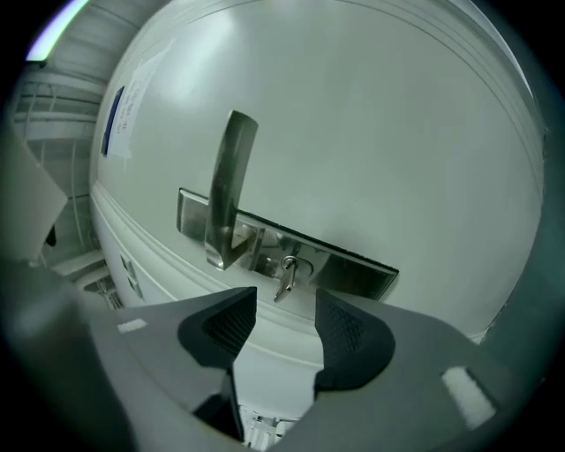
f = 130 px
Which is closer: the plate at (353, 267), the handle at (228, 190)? handle
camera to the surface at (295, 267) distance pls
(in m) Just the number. 0.149
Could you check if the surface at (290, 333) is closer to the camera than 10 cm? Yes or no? no
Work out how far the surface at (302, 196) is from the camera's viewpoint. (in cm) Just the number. 13.8
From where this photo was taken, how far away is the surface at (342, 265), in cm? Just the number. 14.0
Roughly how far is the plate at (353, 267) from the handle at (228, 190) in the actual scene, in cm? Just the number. 14.8
